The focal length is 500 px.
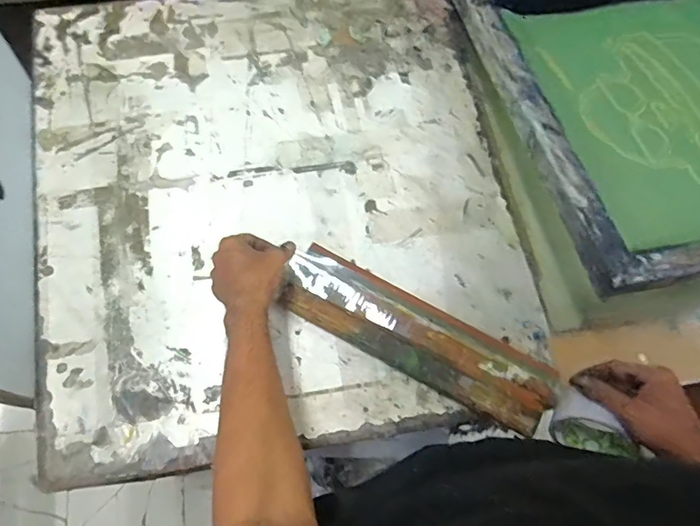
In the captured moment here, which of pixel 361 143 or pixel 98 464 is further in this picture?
pixel 361 143

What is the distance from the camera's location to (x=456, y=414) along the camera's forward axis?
617mm

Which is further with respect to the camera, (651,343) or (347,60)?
(347,60)

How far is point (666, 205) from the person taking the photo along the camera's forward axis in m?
0.685

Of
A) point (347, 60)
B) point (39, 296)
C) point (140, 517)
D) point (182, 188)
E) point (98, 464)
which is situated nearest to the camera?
point (98, 464)

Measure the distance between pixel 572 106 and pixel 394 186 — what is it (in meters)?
0.256

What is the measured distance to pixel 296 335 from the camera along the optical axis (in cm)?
62.9

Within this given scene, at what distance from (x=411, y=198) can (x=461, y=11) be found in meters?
0.320

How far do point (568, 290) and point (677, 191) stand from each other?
0.561 feet

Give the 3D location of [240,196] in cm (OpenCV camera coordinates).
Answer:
(-15.5, -9.1, 68.6)

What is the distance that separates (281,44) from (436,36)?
24.2 cm

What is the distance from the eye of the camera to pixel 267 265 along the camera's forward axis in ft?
1.767

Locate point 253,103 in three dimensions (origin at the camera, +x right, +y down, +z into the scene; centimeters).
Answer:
(-14.7, -23.3, 73.8)

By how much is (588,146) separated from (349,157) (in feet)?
1.017

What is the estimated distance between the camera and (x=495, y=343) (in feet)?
2.134

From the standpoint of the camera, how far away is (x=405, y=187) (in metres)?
0.726

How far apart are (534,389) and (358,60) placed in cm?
53.0

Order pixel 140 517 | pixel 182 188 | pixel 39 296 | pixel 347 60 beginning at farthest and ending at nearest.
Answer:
pixel 140 517, pixel 347 60, pixel 182 188, pixel 39 296

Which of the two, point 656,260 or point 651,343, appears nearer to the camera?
point 656,260

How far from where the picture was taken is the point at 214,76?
29.47 inches

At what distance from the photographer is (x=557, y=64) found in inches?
30.40

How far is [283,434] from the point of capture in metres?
0.400

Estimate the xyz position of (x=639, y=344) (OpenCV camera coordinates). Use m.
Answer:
(0.365, 0.107, 0.695)
